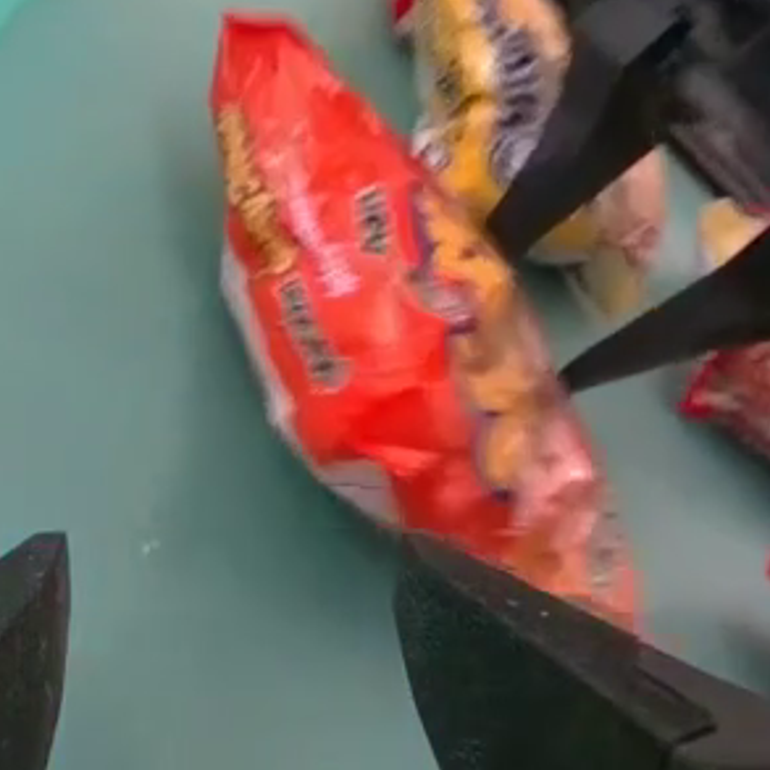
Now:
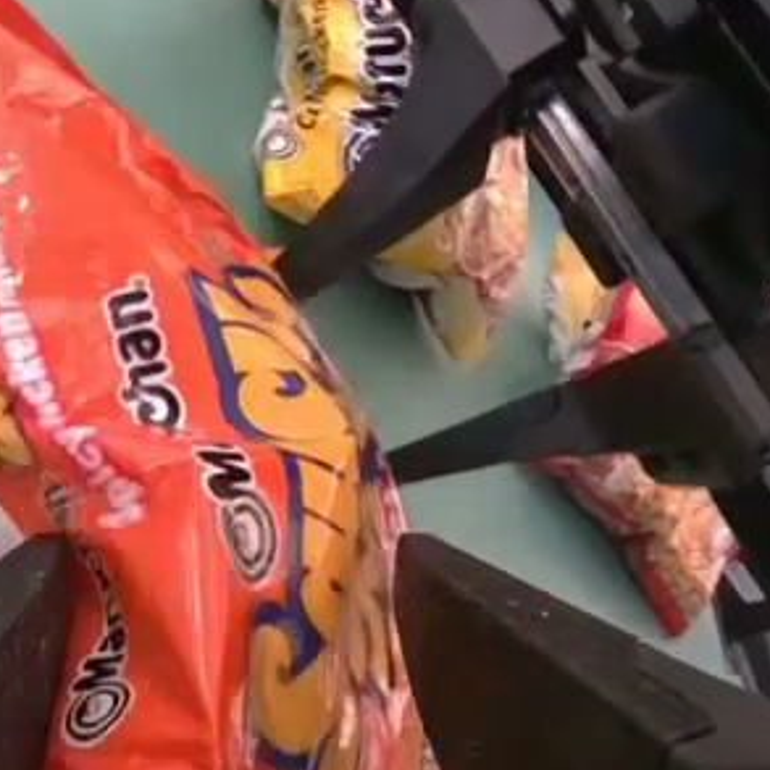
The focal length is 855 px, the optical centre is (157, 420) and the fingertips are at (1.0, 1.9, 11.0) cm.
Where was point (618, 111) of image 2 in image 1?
[727, 54]
